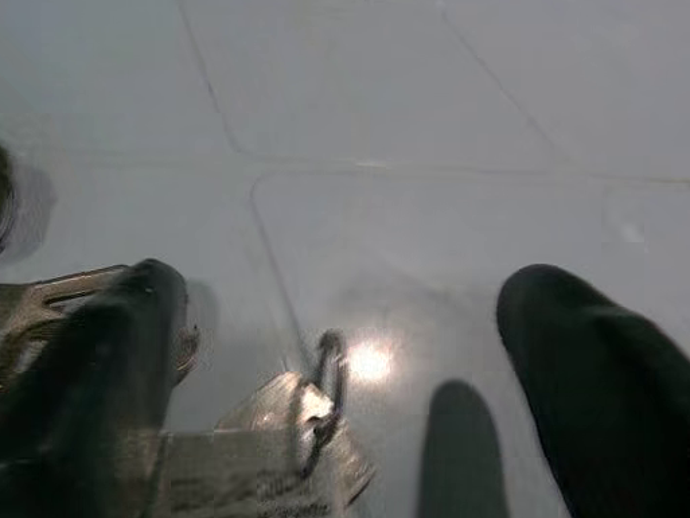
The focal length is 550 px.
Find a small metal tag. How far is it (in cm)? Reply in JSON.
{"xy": [233, 498], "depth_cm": 8.9}
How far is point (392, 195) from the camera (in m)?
0.146
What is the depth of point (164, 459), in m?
0.092
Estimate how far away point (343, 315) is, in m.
0.118
